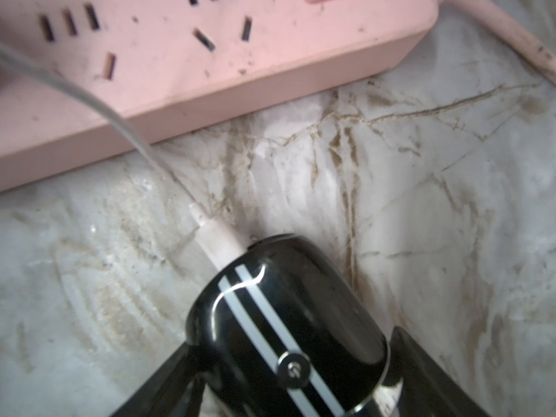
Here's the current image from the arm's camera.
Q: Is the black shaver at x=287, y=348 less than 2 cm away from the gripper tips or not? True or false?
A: false
